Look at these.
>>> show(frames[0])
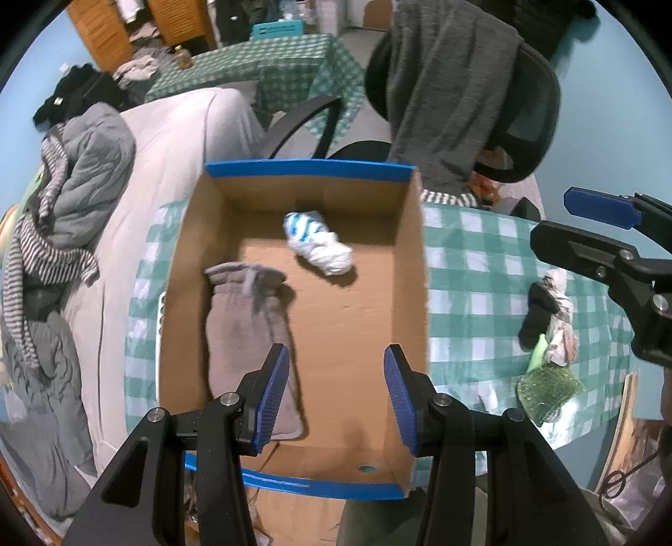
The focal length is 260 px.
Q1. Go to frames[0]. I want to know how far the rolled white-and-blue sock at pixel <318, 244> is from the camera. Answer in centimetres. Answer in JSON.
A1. {"estimate_cm": 27.5}

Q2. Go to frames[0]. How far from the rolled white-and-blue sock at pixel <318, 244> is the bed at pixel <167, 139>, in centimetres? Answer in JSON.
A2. {"estimate_cm": 86.8}

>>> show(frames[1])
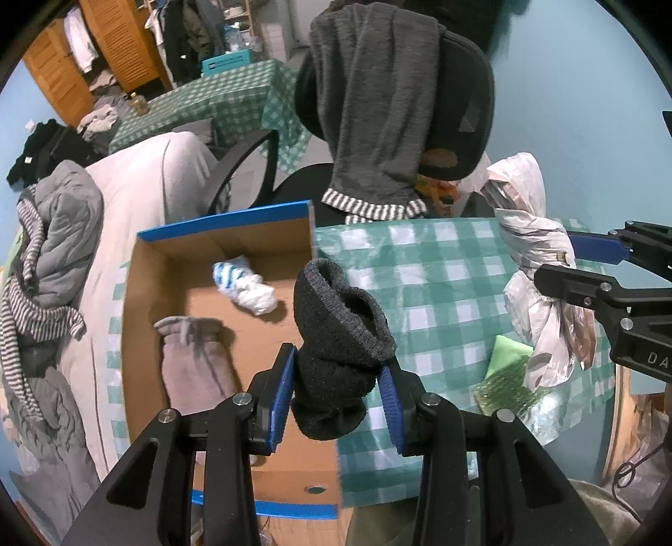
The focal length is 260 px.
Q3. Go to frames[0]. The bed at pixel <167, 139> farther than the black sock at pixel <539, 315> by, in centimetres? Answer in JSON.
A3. {"estimate_cm": 42.0}

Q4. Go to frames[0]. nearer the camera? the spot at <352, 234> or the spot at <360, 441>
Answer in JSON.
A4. {"estimate": "spot at <360, 441>"}

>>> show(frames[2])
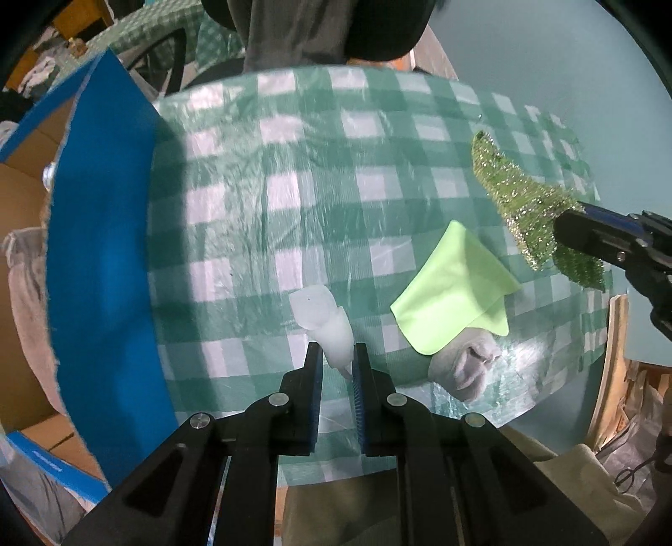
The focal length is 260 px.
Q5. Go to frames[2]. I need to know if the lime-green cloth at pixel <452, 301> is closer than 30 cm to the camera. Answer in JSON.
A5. {"estimate": true}

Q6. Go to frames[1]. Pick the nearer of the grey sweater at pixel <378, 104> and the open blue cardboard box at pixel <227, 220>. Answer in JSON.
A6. {"estimate": "open blue cardboard box"}

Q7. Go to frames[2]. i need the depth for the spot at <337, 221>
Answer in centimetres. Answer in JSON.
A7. {"estimate_cm": 18.2}

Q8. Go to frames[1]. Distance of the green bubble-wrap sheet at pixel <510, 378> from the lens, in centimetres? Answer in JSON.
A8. {"estimate_cm": 25.9}

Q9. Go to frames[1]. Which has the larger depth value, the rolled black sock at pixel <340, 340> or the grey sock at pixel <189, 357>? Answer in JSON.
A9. {"estimate": "grey sock"}

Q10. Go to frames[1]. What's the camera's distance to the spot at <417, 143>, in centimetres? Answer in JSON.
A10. {"estimate_cm": 49.0}

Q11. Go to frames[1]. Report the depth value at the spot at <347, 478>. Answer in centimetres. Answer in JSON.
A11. {"estimate_cm": 25.4}

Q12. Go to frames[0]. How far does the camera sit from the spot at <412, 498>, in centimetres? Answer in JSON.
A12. {"estimate_cm": 23.8}

